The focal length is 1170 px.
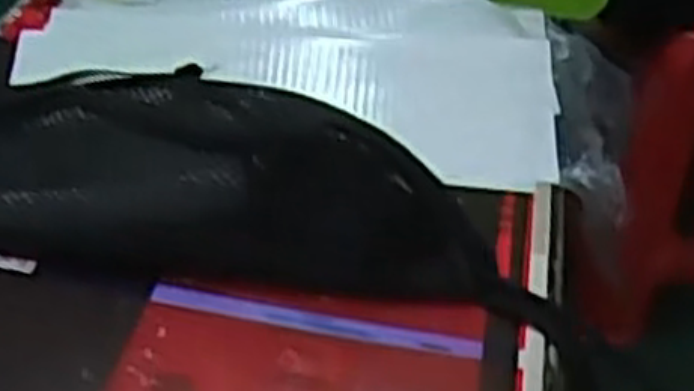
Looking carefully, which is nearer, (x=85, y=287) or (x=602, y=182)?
(x=85, y=287)

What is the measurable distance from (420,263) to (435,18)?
8.75 inches

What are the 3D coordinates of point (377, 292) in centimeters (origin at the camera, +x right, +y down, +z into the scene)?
(1.5, 4.8, 57.8)

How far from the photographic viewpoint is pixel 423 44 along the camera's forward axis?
2.403 feet

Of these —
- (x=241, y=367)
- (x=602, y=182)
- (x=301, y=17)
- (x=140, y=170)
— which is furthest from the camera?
(x=301, y=17)

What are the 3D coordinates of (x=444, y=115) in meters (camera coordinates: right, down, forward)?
(0.059, -0.049, 0.709)

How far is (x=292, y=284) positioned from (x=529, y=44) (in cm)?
24.5

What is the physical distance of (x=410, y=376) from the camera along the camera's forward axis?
53.2 cm

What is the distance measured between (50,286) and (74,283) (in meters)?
0.012

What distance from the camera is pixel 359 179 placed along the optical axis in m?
0.593

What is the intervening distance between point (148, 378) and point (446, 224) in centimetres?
17.0

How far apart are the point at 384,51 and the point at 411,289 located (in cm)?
20.1

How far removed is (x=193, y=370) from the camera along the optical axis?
528 mm

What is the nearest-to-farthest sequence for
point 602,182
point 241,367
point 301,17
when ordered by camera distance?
point 241,367 → point 602,182 → point 301,17

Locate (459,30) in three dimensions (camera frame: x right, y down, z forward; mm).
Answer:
(71, -103, 736)

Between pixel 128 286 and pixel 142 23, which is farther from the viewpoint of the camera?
pixel 142 23

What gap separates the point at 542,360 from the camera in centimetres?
54.5

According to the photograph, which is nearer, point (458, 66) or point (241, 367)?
point (241, 367)

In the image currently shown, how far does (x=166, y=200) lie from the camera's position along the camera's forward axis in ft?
1.933

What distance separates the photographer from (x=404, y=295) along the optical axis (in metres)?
0.575

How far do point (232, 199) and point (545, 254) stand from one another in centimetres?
16.7

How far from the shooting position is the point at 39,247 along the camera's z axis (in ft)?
1.930

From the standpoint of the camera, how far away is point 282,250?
0.578 m
